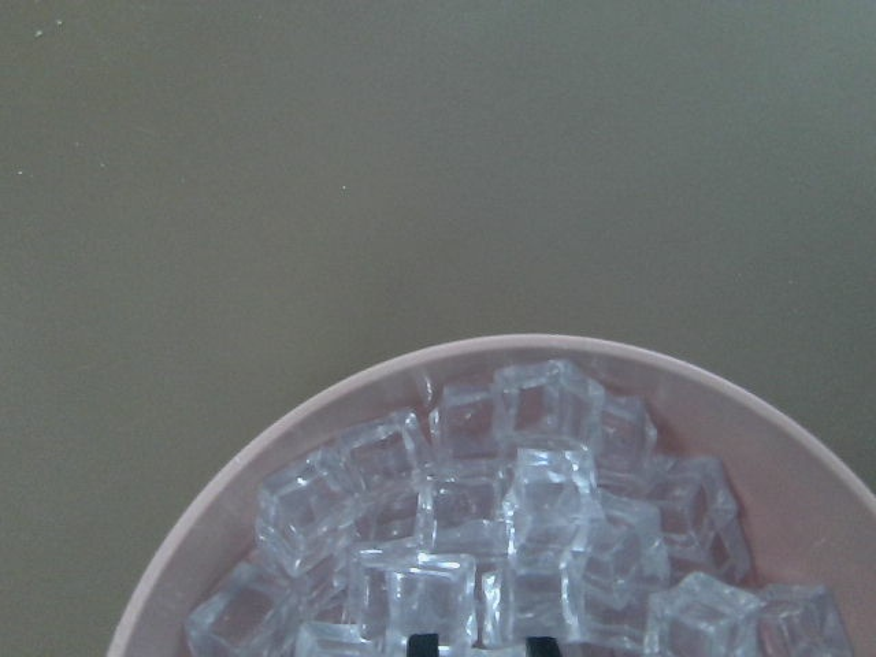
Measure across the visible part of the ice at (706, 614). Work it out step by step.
Actual size ≈ 2.6 cm
Endpoints: (649, 614), (757, 614)
Size in pixels = 757 - 649 = 108 px
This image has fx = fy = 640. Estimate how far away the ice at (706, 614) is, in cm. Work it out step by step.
Distance = focal length × actual size / size in pixels = 640 × 2.6 / 108 = 15.4 cm
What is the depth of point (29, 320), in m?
0.247
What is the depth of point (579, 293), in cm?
25.3
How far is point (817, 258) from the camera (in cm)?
25.8
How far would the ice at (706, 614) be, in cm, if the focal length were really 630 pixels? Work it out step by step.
Distance = focal length × actual size / size in pixels = 630 × 2.6 / 108 = 15.2 cm
